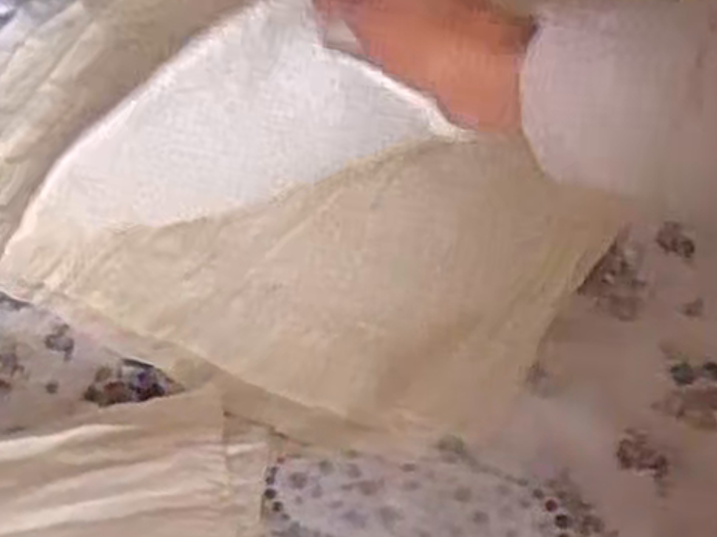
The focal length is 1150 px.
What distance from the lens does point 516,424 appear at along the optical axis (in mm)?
558

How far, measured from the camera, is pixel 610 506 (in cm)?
52.8

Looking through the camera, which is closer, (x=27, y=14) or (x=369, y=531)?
(x=369, y=531)

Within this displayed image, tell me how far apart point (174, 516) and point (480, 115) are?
22.2 centimetres

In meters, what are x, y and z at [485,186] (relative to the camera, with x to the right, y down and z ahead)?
(0.074, -0.048, 0.669)

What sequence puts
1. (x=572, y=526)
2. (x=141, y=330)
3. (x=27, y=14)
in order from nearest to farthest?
(x=572, y=526) → (x=141, y=330) → (x=27, y=14)

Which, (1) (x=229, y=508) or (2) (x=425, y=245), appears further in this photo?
(2) (x=425, y=245)

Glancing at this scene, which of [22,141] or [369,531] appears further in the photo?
[22,141]

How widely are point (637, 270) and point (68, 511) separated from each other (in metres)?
0.324

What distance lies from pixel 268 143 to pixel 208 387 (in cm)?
12.9

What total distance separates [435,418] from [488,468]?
37 millimetres

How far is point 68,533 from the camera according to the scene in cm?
51.3

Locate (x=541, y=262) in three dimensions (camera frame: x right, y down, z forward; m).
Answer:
(0.102, -0.004, 0.644)

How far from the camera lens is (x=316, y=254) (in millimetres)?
643

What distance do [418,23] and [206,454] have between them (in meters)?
0.220

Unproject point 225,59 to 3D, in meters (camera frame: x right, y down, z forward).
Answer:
(-0.064, -0.101, 0.549)

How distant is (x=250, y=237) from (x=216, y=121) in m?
0.093

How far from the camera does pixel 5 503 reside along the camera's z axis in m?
0.521

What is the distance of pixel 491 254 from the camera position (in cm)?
64.6

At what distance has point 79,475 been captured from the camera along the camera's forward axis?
529mm

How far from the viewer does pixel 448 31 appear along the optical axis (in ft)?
1.494

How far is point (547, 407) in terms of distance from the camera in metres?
0.567

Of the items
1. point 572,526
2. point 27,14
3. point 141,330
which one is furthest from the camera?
point 27,14
